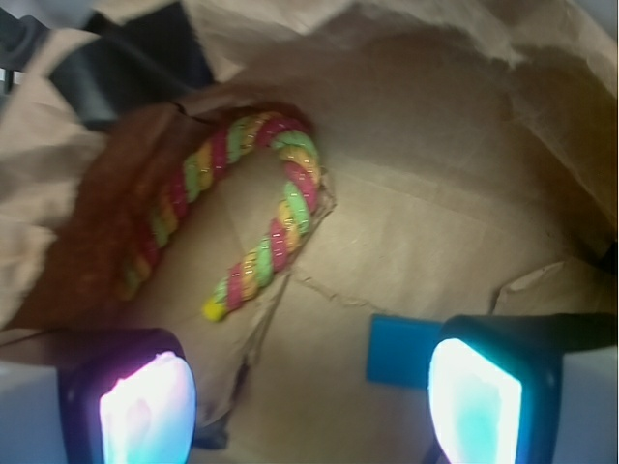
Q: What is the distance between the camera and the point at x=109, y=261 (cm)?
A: 16.5 centimetres
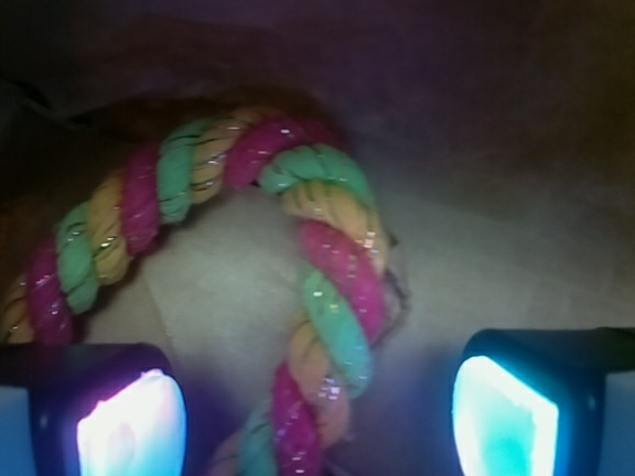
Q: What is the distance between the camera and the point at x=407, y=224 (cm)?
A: 8.9 centimetres
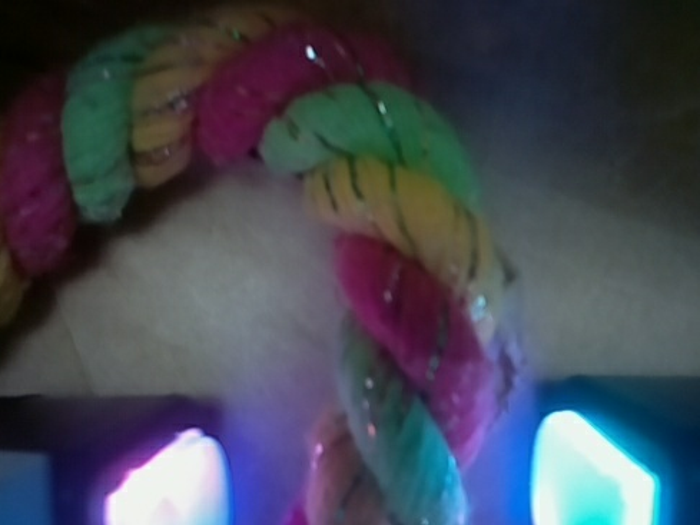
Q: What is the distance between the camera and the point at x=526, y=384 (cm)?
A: 6.3 centimetres
